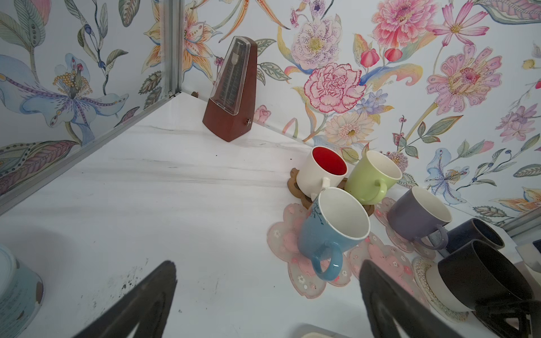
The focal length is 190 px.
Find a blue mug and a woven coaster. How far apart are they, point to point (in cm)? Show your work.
Blue mug: pixel (325, 237), depth ≈ 25.8 cm
Woven coaster: pixel (421, 272), depth ≈ 38.1 cm
Difference across the image ≈ 25.6 cm
Depth difference = 38.1 − 25.8 = 12.3 cm
Straight-line distance = √(difference across the image² + depth difference²) = √(25.6² + 12.3²) = 28.4 cm
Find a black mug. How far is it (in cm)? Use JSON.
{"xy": [479, 275], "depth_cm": 29.9}
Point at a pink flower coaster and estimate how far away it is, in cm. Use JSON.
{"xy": [284, 248], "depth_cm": 32.0}
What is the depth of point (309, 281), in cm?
29.7
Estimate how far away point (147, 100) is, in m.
0.520
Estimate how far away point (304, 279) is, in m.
0.293
